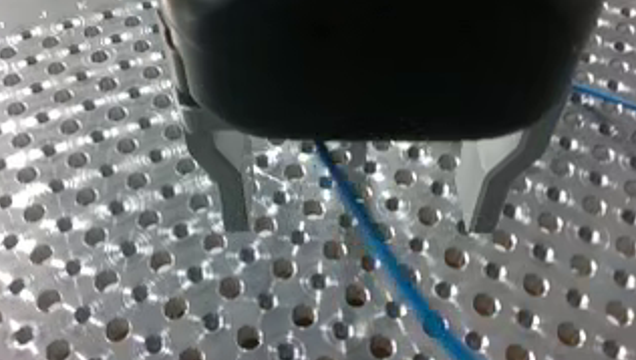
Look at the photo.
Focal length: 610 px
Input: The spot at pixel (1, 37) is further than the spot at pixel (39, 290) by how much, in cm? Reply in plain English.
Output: The spot at pixel (1, 37) is farther by 8.3 cm.
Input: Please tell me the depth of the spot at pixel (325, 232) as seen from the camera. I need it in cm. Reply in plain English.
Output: Its depth is about 23.1 cm.
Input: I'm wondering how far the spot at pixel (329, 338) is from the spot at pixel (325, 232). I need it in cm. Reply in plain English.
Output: roughly 4.2 cm
